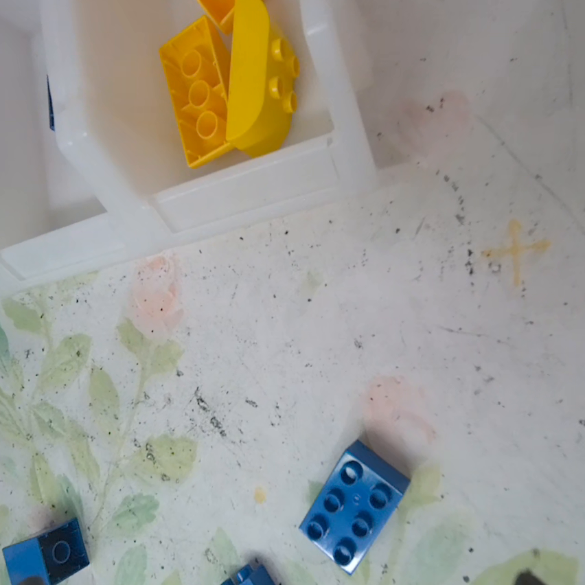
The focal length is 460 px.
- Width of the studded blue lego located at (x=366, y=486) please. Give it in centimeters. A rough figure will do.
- Something like 3 centimeters.
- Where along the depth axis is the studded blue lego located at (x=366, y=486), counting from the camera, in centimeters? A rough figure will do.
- It's about 21 centimeters away.
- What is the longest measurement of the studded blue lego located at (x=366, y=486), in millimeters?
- I make the studded blue lego located at (x=366, y=486) about 50 millimeters.
